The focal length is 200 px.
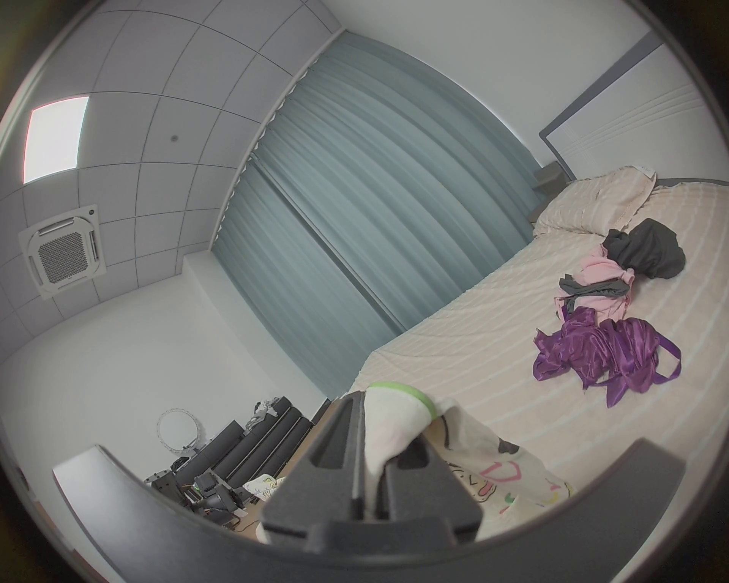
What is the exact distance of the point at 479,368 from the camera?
1.851 ft

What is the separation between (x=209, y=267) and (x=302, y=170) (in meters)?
1.99

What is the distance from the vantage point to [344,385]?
2.24 meters

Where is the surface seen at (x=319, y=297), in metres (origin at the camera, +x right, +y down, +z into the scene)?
(-0.441, 0.053, 1.968)

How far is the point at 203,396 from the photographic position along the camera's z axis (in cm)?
174.1

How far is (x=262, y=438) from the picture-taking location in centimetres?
167.0

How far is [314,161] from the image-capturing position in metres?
1.55

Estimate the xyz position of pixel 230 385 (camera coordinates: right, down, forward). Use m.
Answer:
(-1.670, 1.165, 2.036)

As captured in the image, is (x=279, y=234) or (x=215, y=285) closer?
(x=279, y=234)

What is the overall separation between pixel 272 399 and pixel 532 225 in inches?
128.73

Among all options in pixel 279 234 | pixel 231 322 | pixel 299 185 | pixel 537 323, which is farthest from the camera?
pixel 231 322

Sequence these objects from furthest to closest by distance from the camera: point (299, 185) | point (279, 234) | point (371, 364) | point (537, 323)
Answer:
point (279, 234), point (299, 185), point (371, 364), point (537, 323)

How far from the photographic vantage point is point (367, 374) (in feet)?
4.22

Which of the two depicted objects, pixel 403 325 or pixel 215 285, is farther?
pixel 215 285

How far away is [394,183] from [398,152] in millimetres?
255

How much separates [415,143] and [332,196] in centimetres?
80.4

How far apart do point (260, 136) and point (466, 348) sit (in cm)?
267.0

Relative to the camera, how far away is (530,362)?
1.355 ft

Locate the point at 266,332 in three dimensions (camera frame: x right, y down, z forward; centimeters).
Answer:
(-132.0, 54.6, 248.4)

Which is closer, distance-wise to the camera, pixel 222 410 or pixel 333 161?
pixel 333 161

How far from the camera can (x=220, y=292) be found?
232.5 cm

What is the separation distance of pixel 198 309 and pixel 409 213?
2.94 m

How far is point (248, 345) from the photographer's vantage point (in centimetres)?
221.4
